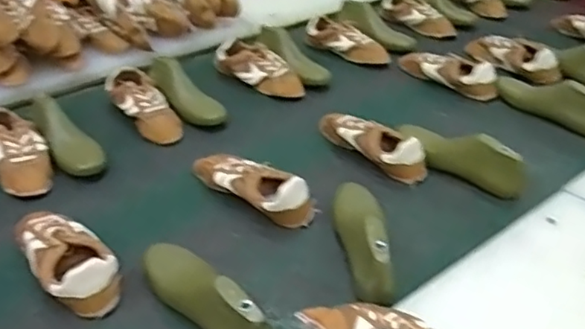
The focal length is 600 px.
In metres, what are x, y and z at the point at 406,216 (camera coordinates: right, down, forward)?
(0.188, 0.085, 0.986)

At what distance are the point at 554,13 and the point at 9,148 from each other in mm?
1532

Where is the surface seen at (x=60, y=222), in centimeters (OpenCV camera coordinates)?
(-33.5, 8.5, 86.5)

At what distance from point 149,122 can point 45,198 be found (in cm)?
25.5

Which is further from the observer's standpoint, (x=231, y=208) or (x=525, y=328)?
(x=231, y=208)

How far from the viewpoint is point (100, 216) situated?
971 mm

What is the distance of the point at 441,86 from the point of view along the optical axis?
136.0 centimetres

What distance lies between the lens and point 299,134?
3.944 ft

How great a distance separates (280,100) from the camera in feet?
4.31

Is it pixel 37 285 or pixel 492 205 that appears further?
pixel 492 205

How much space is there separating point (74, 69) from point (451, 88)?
818 millimetres

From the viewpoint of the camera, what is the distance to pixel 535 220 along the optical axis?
2.987 feet

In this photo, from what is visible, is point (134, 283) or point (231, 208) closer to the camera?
point (134, 283)

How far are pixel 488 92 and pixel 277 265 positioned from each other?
2.159 ft

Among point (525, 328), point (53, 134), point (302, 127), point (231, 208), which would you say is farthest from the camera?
point (302, 127)

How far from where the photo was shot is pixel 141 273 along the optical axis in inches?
32.57

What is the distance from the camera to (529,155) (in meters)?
1.12

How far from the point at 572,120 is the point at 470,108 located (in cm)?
20.4

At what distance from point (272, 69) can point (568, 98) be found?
622mm

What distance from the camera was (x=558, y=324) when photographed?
0.74m

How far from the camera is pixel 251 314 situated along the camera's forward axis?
70.0 centimetres

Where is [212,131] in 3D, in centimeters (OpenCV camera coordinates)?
(-16.0, -6.6, 119.6)

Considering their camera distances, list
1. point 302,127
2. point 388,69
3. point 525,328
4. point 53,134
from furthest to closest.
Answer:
point 388,69 > point 302,127 > point 53,134 > point 525,328
